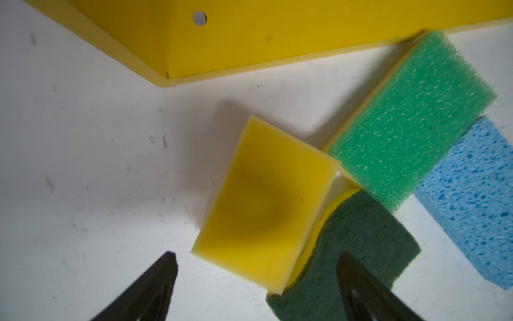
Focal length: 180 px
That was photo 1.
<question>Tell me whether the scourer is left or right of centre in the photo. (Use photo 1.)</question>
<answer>right</answer>
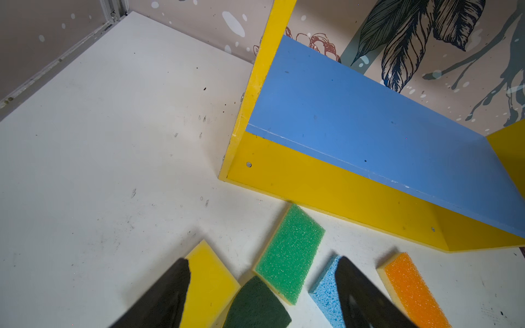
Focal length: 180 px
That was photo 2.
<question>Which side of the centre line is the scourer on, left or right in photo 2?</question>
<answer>right</answer>
